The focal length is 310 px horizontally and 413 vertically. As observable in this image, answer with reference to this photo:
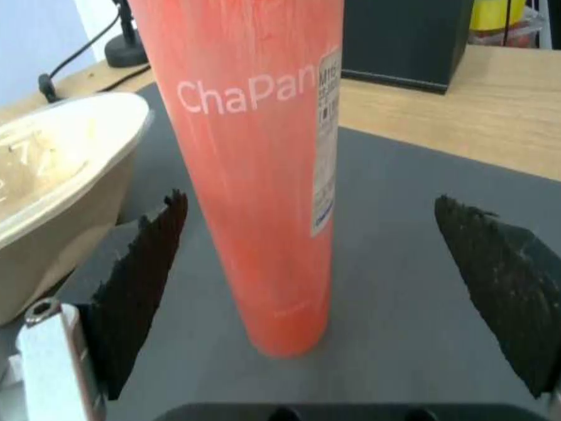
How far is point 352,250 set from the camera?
22.6cm

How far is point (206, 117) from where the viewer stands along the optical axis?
0.328ft

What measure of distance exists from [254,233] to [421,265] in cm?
13.7

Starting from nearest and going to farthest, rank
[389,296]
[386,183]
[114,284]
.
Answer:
[114,284], [389,296], [386,183]

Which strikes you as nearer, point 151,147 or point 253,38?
point 253,38

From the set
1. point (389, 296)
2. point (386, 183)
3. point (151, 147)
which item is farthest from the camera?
point (151, 147)

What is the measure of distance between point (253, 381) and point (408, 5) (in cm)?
34.4

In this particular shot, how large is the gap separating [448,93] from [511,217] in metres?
0.183

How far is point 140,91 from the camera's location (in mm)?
496

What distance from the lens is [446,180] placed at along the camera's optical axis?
0.851 ft

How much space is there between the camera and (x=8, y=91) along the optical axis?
0.839m

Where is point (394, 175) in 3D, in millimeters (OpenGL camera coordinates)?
(103, 24, -273)

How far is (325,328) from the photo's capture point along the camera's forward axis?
189mm

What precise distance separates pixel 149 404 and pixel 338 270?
0.133m

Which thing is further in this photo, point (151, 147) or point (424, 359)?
point (151, 147)

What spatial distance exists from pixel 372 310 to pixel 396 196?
93 mm

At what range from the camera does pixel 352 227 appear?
24.0 centimetres

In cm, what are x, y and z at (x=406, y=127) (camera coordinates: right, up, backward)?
(13.6, 6.8, -32.6)

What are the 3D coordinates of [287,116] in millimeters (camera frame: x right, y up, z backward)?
(2, 23, -99)

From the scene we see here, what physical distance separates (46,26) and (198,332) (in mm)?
1040

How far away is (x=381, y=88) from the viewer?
1.279ft

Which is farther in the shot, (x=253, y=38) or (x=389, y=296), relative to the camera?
(x=389, y=296)

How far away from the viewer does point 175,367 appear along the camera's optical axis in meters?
0.189
